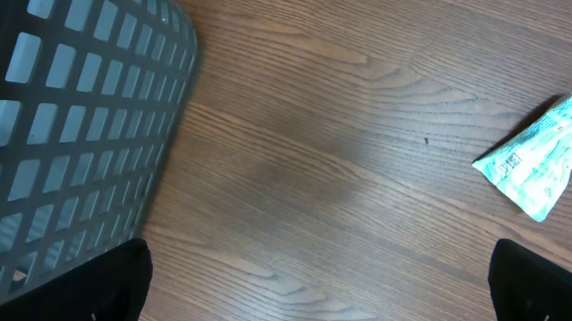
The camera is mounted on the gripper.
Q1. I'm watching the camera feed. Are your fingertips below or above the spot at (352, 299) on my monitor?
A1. Above

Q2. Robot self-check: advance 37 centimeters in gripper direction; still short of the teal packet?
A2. No

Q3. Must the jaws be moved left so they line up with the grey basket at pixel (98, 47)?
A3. Yes

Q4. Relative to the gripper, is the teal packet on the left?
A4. No

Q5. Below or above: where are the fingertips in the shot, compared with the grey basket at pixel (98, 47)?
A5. Below

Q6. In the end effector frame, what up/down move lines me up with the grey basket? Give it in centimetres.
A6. 3.6 up

